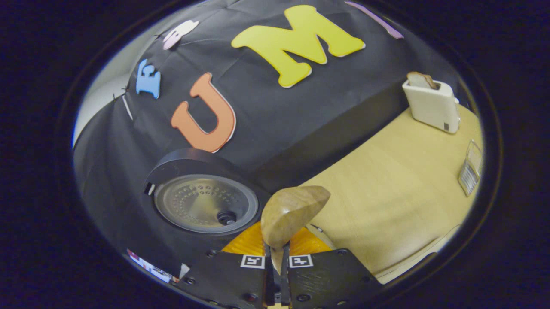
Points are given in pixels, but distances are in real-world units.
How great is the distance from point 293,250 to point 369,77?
0.54 metres

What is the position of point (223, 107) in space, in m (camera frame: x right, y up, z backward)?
(-0.174, 0.243, -0.442)

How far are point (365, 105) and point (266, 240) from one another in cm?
50.9

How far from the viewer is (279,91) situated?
386 millimetres

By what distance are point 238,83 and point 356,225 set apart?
0.59 metres

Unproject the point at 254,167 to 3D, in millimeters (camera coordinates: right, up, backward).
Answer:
(-75, 3, -575)

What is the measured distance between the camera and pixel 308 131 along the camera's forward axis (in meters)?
0.45

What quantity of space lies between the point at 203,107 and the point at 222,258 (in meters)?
0.55

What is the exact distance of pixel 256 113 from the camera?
442mm

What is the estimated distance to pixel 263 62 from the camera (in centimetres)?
32.9

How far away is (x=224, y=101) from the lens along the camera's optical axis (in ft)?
1.41

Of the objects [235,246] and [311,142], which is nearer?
[235,246]

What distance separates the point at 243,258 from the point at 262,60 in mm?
513

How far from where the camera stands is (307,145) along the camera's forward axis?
0.49 meters

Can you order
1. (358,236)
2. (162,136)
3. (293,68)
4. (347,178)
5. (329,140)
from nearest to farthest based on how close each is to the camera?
1. (358,236)
2. (293,68)
3. (347,178)
4. (329,140)
5. (162,136)

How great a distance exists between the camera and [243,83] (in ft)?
1.26

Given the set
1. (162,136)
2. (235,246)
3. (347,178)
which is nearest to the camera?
(235,246)

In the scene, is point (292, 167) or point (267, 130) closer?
point (267, 130)

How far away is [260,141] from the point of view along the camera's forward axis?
50.0 centimetres

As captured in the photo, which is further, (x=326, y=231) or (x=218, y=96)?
(x=218, y=96)

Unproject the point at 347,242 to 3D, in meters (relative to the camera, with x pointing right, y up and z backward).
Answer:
(0.183, -0.206, -0.263)

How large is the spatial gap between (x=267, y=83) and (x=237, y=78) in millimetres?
105

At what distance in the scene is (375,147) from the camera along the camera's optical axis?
1.342 feet
